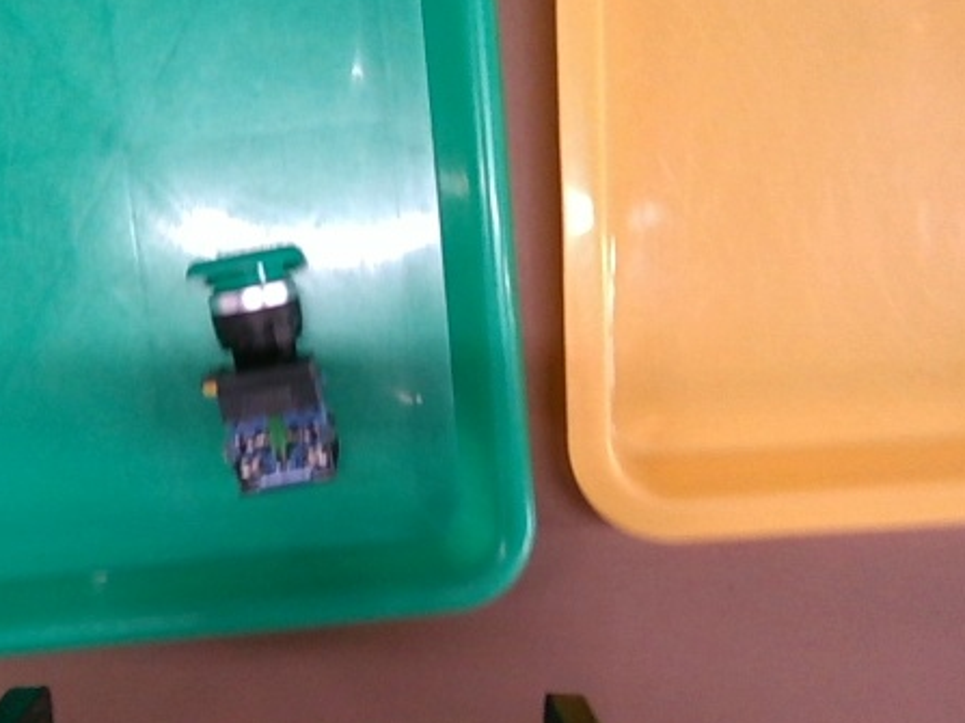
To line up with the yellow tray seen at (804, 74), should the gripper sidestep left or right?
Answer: Right
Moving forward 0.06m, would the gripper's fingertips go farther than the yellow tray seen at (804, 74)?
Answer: Nope
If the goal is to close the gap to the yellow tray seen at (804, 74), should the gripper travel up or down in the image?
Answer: Up
